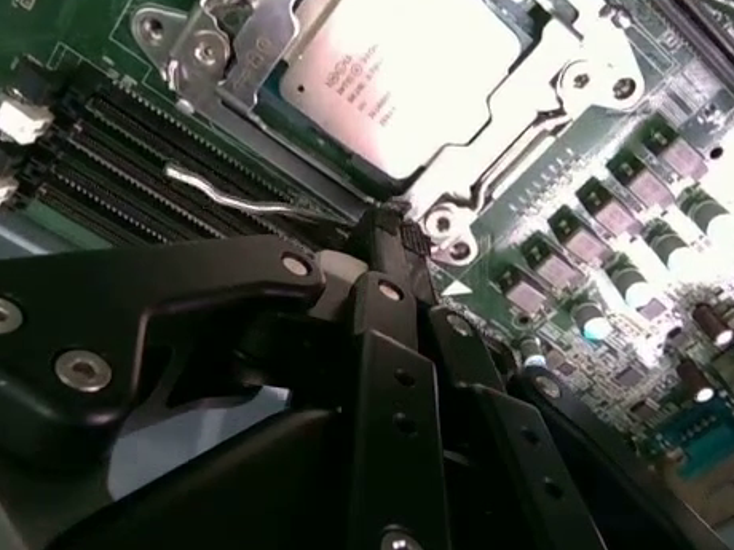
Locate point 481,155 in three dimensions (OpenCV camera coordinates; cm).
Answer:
(2.7, -2.9, 15.3)

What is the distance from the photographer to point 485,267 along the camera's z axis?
17.7cm

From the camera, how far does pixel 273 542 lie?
0.224 ft

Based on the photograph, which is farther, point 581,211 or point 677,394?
point 677,394

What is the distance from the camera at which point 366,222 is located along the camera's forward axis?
151 mm

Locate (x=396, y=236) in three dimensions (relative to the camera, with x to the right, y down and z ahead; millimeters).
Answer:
(7, -9, 147)

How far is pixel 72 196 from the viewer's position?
0.157 metres

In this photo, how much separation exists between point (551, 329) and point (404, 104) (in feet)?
0.281

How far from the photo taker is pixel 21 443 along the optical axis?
67mm

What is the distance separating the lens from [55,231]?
0.537ft

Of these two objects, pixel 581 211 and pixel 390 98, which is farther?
pixel 581 211

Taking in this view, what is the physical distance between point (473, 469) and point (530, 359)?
0.098 meters

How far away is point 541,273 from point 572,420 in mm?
65

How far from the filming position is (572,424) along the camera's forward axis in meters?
0.112

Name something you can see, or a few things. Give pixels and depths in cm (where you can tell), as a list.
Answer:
- thin wire locking lever [219, 195]
- cpu cover [557, 82]: 14.5 cm

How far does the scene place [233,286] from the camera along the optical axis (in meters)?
0.099

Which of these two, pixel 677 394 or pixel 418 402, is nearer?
pixel 418 402
